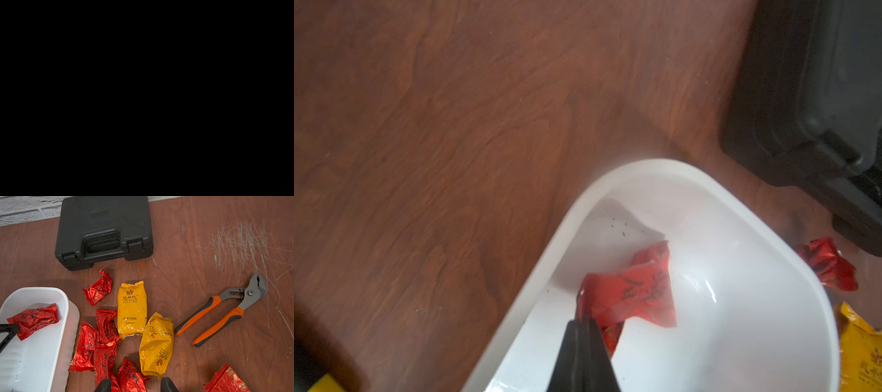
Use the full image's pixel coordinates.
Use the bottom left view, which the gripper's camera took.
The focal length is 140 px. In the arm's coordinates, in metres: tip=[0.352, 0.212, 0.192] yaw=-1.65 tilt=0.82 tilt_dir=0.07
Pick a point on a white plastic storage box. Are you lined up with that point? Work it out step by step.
White plastic storage box: pixel (23, 368)
Going straight down, the gripper lands at: (150, 372)
Offset right in the image ≈ -0.290 m
Offset up in the image ≈ -0.001 m
Image right, in the arm's axes = (cos(yaw), sin(yaw)) = (cos(-1.65), sin(-1.65)) = (-0.079, -0.997)
Image up, in the arm's axes = (-sin(yaw), cos(yaw)) = (0.997, -0.079)
Move = offset right × image right + offset up × image up = -0.290 × (-0.079, -0.997) + (-0.001) × (0.997, -0.079) = (0.022, 0.289) m
New position = tip + move = (0.352, 0.212) + (0.022, 0.289) = (0.374, 0.501) m
Length of the move = √(0.022² + 0.289²) = 0.290 m
Lined up (within 0.02 m)? 0.290 ≥ 0.02, so no
